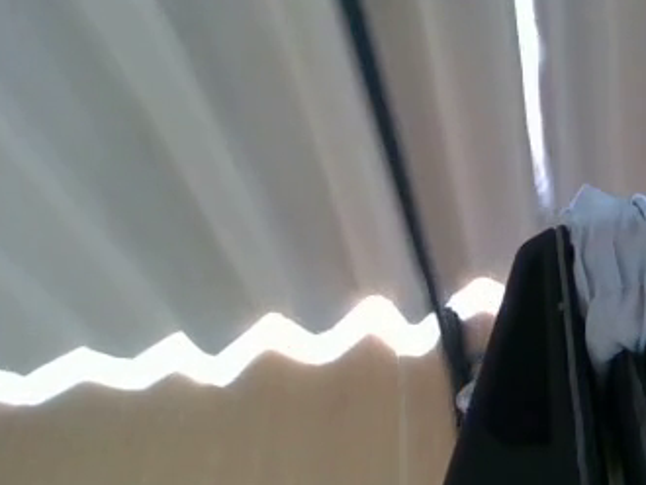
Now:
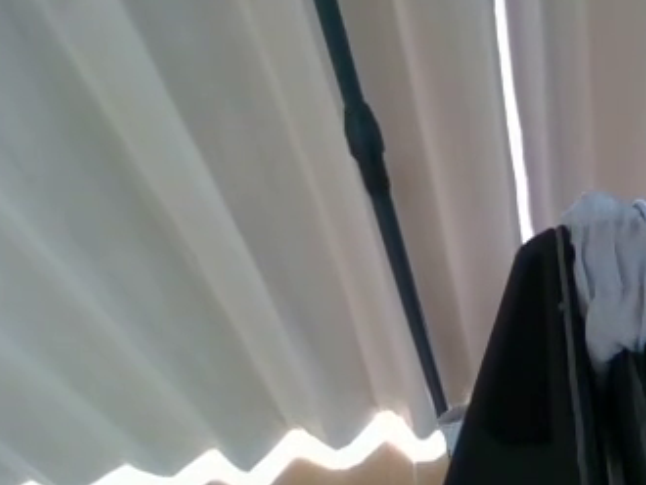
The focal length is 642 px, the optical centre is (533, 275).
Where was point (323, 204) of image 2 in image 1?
out of view
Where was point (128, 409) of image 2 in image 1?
[64, 275]
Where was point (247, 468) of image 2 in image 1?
[214, 352]
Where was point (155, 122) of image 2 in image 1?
out of view
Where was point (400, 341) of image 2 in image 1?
[378, 190]
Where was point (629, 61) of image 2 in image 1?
out of view
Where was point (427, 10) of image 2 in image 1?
out of view
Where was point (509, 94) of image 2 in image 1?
out of view
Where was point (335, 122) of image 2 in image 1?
out of view
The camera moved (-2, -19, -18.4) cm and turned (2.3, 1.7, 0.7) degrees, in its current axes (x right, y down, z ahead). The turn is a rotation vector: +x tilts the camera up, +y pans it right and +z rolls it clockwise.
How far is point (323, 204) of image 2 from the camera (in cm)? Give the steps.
Match in image 1: out of view, so can't triangulate
Depth ≈ 87.3 cm
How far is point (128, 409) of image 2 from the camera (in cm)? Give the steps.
Match in image 1: (64, 275)
Lens distortion: small
With the camera's turn undone = (64, 275) rotated by (-2.3, -1.7, -0.7) degrees = (34, 307)
Parallax in y = 307 - 409 = -102 px
Pixels from centre = 307 - 275 = 32 px
Depth = (focal length * move down - pixels from centre * move ahead) / parallax = (642 * (-19) - 32 * (-18.4)) / (-102) = (-12198 - (-588.8)) / (-102) = -11609.2 / (-102) = 113.8 cm
